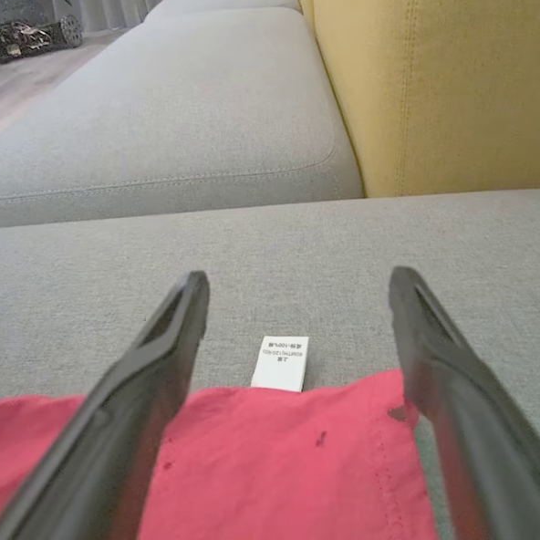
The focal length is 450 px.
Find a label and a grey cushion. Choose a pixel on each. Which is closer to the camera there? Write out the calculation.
Label: pixel (281, 363), depth ≈ 24.3 cm
Grey cushion: pixel (192, 123), depth ≈ 61.5 cm
Depths: 24.3 < 61.5
Closer: label
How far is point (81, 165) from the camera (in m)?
0.569
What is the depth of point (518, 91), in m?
0.434
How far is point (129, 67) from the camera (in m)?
0.868
